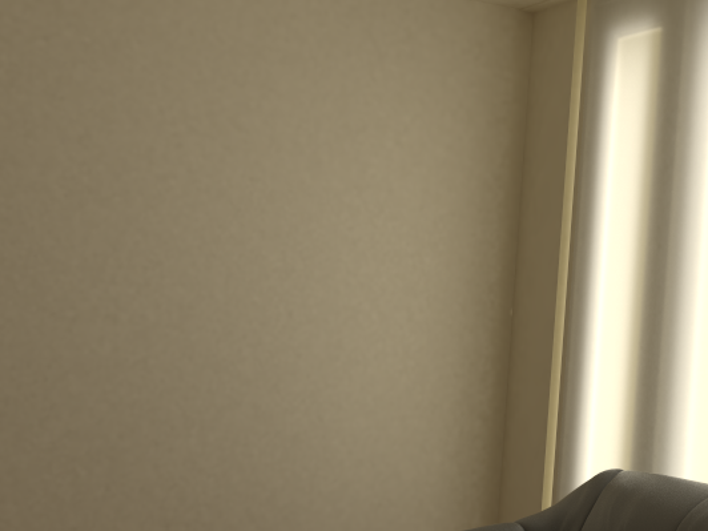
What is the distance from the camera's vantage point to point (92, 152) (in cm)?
432

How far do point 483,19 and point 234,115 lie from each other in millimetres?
1145

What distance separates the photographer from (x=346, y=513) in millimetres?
4702

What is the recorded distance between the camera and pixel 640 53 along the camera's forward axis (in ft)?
13.7

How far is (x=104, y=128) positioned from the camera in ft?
14.2

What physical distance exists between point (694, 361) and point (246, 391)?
5.60ft

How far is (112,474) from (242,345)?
0.67 metres

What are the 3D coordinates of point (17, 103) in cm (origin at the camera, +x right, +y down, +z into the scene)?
(-116, -56, 422)

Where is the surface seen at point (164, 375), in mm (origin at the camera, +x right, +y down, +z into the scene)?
(-698, 410, 4427)

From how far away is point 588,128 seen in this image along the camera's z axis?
14.6 ft

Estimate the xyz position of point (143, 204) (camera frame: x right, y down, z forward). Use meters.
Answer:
(-0.76, -0.22, 4.39)

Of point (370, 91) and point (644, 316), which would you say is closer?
point (644, 316)

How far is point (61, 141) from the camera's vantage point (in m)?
4.28

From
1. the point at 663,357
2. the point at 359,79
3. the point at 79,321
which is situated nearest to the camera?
the point at 663,357

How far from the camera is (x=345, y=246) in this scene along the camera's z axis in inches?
184

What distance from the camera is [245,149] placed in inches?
178

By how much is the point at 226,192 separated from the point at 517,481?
1.67 m

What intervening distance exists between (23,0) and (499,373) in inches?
92.2

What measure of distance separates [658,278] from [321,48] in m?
1.60

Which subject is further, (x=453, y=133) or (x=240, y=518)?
(x=453, y=133)

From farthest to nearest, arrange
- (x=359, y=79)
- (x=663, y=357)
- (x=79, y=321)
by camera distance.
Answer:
1. (x=359, y=79)
2. (x=79, y=321)
3. (x=663, y=357)

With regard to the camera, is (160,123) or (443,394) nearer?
(160,123)

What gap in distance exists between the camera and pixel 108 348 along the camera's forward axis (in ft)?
14.3
